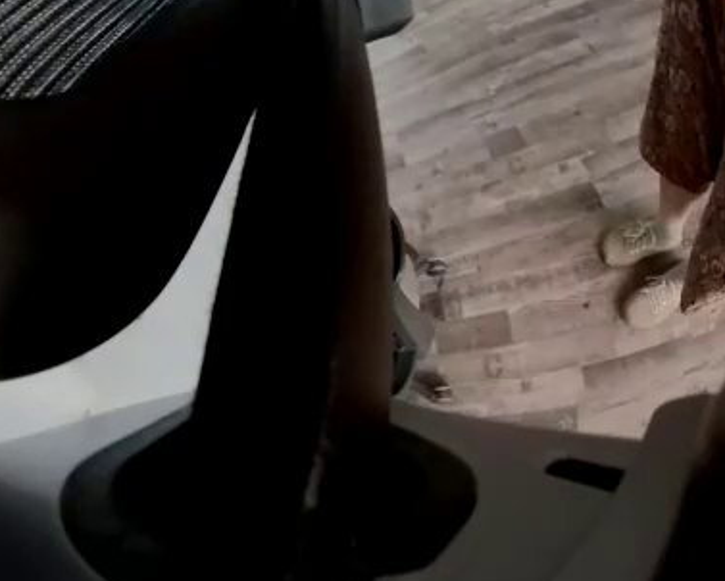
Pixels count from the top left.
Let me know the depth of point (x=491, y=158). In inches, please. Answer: about 40.3 in
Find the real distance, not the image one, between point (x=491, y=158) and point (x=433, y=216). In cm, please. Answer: about 30.4 cm
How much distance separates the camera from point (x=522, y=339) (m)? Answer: about 0.893 m
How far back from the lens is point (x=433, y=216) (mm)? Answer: about 1082 mm
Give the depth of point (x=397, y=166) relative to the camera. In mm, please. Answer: about 1186 mm
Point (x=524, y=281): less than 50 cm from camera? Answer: nope
